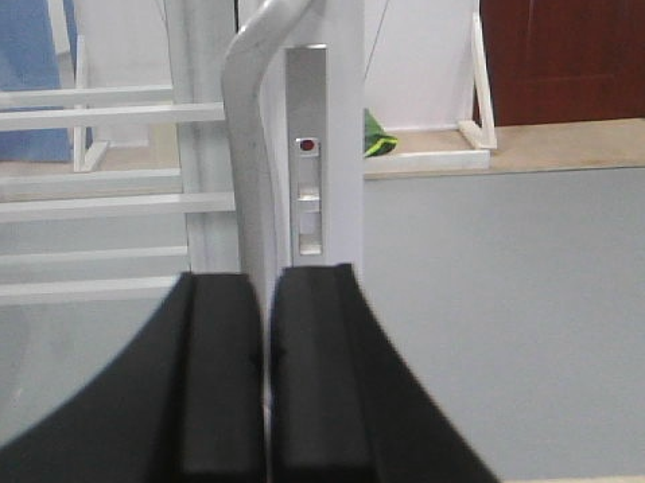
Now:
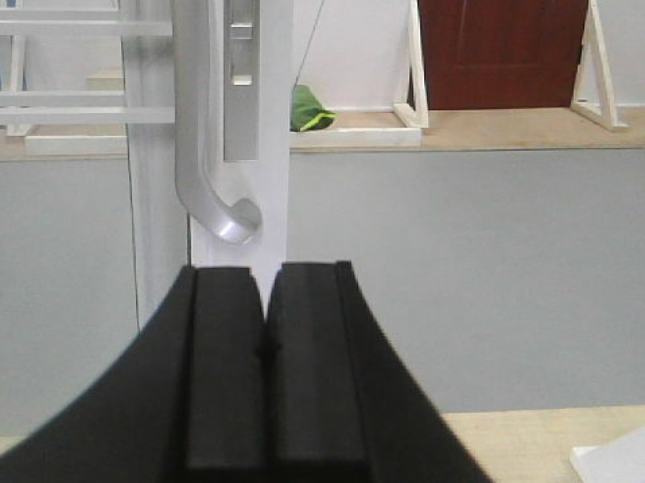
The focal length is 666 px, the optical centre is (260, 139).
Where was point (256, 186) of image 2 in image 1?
hidden
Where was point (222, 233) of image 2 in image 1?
hidden
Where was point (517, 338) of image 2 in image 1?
[603, 391]
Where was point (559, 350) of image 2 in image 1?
out of view
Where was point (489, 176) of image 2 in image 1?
[564, 201]
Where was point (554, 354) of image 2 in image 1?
[643, 409]
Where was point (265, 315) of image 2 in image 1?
on the gripper
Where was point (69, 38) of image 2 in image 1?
[133, 217]
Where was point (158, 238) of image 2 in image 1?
hidden
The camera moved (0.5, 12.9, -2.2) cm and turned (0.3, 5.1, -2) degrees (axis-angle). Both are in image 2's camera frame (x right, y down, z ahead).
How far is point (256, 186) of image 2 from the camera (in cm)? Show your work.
Same point in image 1: hidden, so can't triangulate
Depth ≈ 53.0 cm
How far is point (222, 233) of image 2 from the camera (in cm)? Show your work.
Same point in image 1: hidden, so can't triangulate
Depth ≈ 49.5 cm
